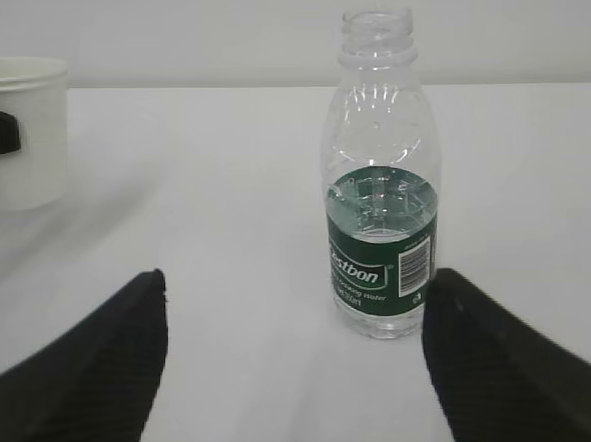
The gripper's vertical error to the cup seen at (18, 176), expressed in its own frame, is 47 mm down.
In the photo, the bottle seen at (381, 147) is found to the right of the gripper.
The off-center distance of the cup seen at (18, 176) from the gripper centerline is 161 mm to the left.
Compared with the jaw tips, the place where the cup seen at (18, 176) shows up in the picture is higher.
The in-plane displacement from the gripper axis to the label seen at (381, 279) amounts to 48 mm to the right and 74 mm down.
